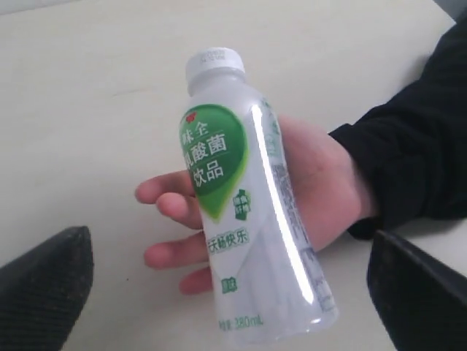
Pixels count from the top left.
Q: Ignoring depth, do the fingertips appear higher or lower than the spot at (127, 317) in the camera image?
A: Higher.
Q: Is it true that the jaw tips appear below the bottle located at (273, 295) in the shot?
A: No.
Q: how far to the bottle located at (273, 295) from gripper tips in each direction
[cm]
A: Right 1.6 centimetres; down 4.1 centimetres; forward 2.8 centimetres.
